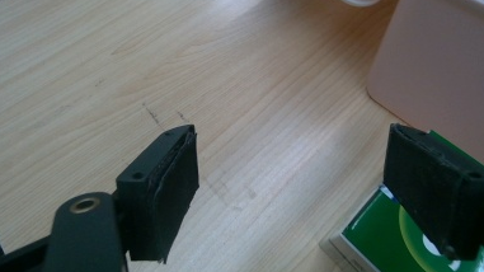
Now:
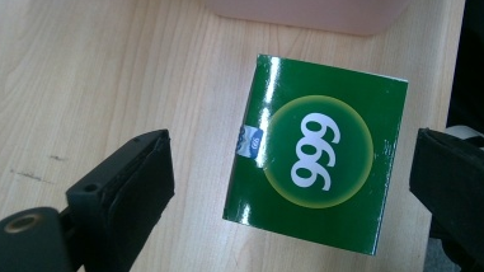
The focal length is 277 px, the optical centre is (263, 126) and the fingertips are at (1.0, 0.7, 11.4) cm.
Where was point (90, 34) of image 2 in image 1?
[266, 55]
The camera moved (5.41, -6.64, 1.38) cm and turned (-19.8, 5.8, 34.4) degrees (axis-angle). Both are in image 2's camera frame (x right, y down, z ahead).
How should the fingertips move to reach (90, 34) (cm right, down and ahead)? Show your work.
Same point in image 1: (266, 55)
Lens distortion: small
Without the rotation = (266, 55) rotated by (19.8, -5.8, -34.4) degrees = (158, -35)
Shift in y = -35 - 34 = -69 px
Pixels from centre = -35 - 126 = -161 px
Depth = (focal length × move down - pixels from centre × move ahead) / shift = (277 × (-6.64) - (-161) × 1.38) / (-69) = (-1839.28 - (-222.18)) / (-69) = -1617.1 / (-69) = 23.4 cm
Right of the camera = (x - centre x) × depth / focal length = (90 - 263) × 23.4 / 277 = -14.6 cm
Down from the camera = (y - centre y) × depth / focal length = (34 - 126) × 23.4 / 277 = -7.8 cm
Offset = (right, down, depth) - fingertips = (-14.6, -7.8, 23.4) - (1.0, 0.7, 11.4) = (-15.6, -8.5, 12.0) cm
Would closing now pinch that exact spot? no
